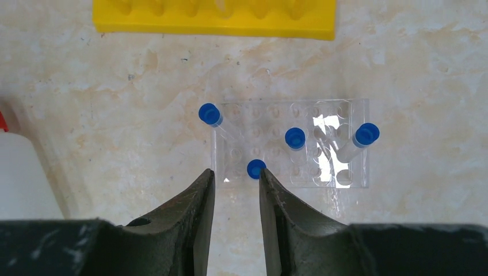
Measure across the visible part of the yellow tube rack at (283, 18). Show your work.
Physical span ~ 22.8 cm
Edges: (93, 20), (334, 20)
Span in pixels = 334 - 93 = 241 px
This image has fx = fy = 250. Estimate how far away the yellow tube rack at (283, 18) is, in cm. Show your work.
Depth = focal length * physical span / span in pixels = 250 * 22.8 / 241 = 23.7 cm
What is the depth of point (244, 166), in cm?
24.8
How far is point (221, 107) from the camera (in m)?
0.25
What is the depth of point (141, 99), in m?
0.25
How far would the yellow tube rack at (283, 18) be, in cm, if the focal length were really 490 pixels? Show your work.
Depth = focal length * physical span / span in pixels = 490 * 22.8 / 241 = 46.4 cm
